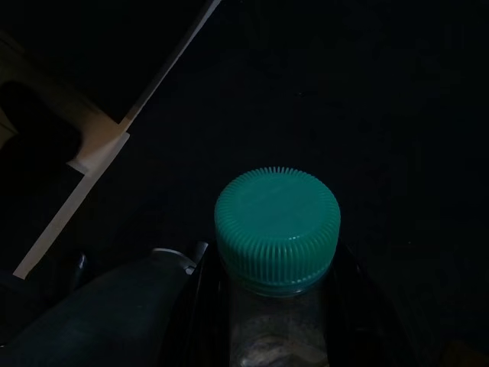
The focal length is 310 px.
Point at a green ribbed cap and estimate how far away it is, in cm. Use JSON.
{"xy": [277, 214], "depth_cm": 7.0}
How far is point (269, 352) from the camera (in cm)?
8.0
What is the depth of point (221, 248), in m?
0.072
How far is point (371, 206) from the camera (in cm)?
55.8
